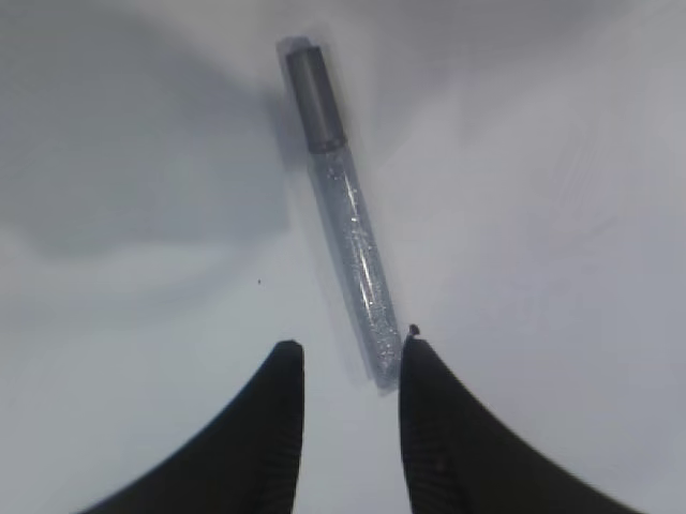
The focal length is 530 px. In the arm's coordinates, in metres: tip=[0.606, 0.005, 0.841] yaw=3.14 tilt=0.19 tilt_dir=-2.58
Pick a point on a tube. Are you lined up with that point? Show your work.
Tube: at (340, 221)
Where the gripper would land: (318, 273)
Gap right in the picture ≈ 0.008 m
Gap up in the picture ≈ 0.020 m
Picture right, in the arm's axes = (cos(yaw), sin(yaw)) = (cos(3.14), sin(3.14)) = (-1.000, 0.002)
Picture up, in the arm's axes = (-sin(yaw), cos(yaw)) = (-0.002, -1.000)
Move = gap right · picture right + gap up · picture up = 0.008 · (-1.000, 0.002) + 0.020 · (-0.002, -1.000) = (-0.008, -0.020) m
New position = tip + move = (0.606, 0.005) + (-0.008, -0.020) = (0.598, -0.015) m
Distance to move = √((-0.008)² + (-0.020)²) = 0.022 m
Lined up (within 0.02 m)? 0.022 ≥ 0.02, so no
